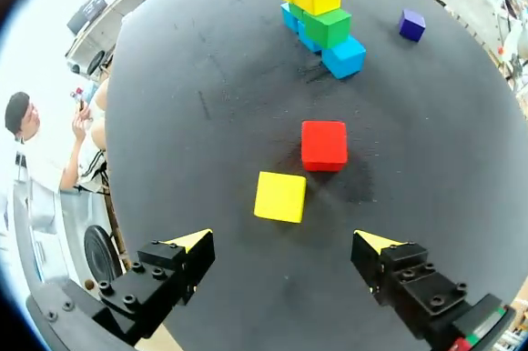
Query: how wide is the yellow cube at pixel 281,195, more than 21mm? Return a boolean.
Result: True
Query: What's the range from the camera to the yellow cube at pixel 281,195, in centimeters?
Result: It's 12.9cm away.
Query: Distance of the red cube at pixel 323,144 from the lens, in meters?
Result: Roughly 0.132m.
